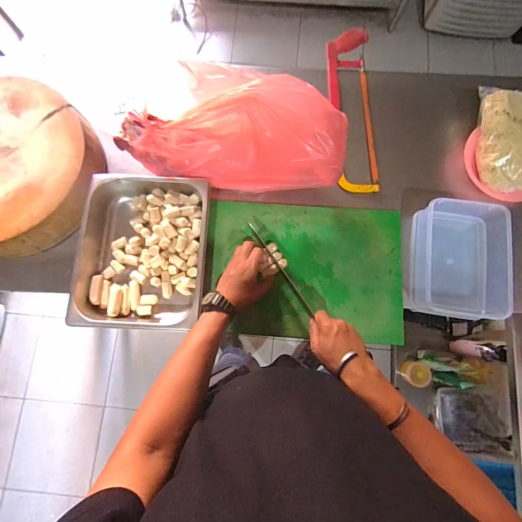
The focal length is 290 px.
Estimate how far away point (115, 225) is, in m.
0.60
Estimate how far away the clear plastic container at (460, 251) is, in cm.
62.7
